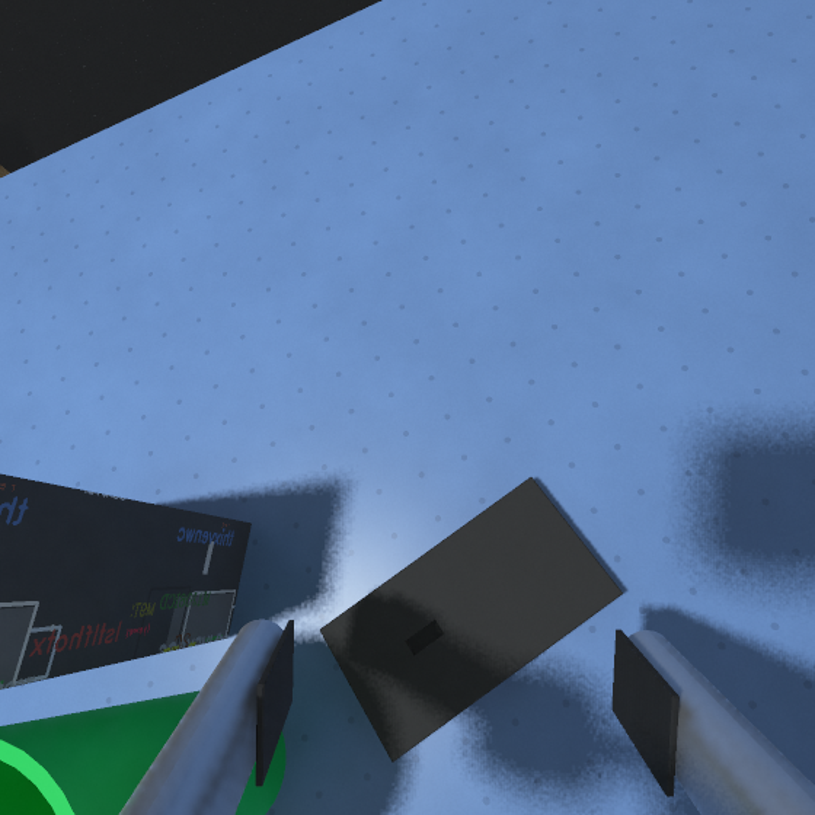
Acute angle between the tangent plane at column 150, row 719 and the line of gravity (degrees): 6°
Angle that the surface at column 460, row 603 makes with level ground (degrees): 0°
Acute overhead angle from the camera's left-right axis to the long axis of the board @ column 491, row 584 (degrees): 34°
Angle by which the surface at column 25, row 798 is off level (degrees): 84°
